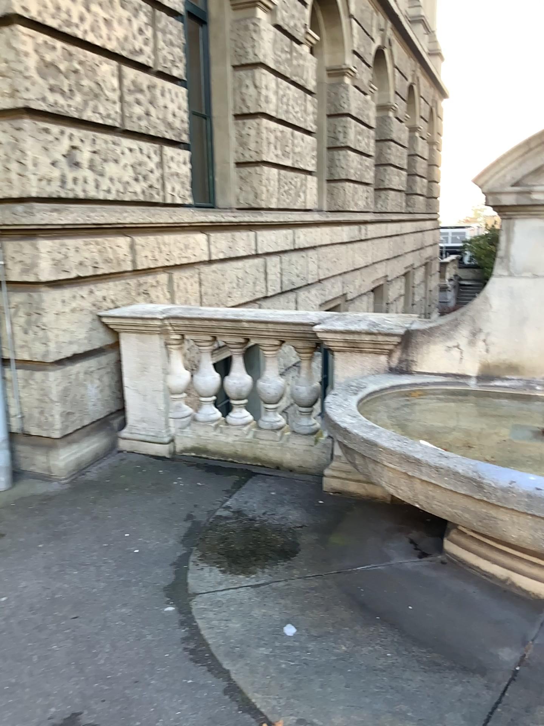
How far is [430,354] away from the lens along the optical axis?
341 centimetres

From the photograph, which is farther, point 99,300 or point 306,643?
point 99,300

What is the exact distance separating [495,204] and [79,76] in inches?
109

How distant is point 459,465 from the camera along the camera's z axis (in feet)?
7.07

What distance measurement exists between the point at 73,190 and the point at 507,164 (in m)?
2.67

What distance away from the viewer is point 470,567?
2.88m

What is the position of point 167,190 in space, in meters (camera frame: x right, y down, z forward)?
(-0.86, -1.37, 4.98)

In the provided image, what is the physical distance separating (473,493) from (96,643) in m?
1.60

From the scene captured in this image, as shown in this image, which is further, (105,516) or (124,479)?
(124,479)

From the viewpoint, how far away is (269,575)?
9.40ft

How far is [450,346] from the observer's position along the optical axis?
334cm

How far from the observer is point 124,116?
442cm

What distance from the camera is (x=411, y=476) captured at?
235 cm

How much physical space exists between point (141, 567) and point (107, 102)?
3132mm

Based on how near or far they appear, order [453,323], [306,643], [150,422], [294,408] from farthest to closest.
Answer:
1. [150,422]
2. [294,408]
3. [453,323]
4. [306,643]

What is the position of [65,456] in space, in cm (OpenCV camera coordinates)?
(-136, 67, 398)

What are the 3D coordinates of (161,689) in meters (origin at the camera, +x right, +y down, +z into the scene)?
(-0.40, 1.22, 2.19)

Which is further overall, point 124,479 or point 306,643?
point 124,479

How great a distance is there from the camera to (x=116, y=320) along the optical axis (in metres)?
4.20

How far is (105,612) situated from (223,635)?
0.55 metres

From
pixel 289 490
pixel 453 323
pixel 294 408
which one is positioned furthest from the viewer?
pixel 294 408

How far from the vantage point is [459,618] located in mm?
2533

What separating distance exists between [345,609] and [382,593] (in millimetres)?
204
